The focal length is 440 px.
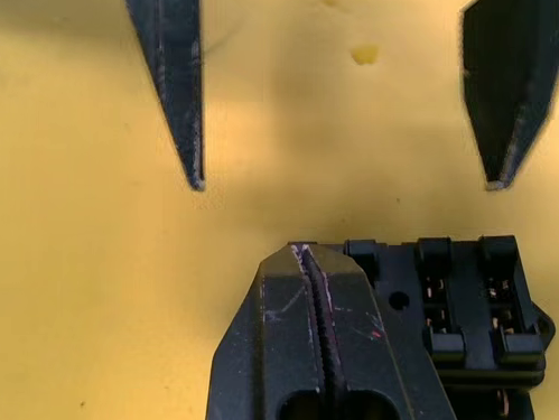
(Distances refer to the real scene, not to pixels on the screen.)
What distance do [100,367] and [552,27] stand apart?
13.6 cm

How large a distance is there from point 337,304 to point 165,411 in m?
0.063

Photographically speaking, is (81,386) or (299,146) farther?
(299,146)

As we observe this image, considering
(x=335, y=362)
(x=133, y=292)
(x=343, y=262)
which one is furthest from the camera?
(x=133, y=292)

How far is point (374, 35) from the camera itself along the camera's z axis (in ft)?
0.592

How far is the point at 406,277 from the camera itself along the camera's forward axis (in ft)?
0.363

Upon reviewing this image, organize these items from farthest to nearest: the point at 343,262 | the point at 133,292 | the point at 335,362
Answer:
the point at 133,292 > the point at 343,262 > the point at 335,362

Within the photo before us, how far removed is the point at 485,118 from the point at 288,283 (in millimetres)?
76

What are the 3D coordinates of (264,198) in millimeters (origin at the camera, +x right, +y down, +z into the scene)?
(-5, -3, 138)

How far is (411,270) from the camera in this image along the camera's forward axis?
11.2 cm

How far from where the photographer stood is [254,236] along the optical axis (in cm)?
13.1

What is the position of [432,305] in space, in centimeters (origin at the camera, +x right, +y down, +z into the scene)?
(3.7, 2.3, 10.7)

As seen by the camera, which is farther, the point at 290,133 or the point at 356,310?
the point at 290,133

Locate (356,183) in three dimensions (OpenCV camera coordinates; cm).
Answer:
(2.4, -0.9, 14.1)

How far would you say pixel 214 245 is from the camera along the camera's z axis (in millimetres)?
128

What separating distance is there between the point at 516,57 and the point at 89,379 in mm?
132

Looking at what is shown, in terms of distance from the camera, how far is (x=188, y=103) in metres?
0.094

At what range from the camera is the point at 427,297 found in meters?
0.109

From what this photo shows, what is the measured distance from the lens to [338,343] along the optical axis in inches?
2.48

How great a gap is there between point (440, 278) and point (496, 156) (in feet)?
0.111

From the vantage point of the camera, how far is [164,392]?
0.356 ft

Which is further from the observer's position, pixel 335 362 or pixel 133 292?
pixel 133 292

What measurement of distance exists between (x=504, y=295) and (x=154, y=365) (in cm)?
9.0
